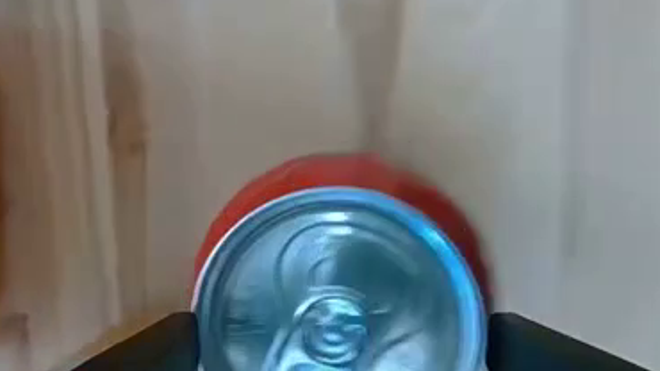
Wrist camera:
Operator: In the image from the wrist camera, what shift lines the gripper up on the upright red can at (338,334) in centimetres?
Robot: left by 0.3 cm, up by 0.3 cm
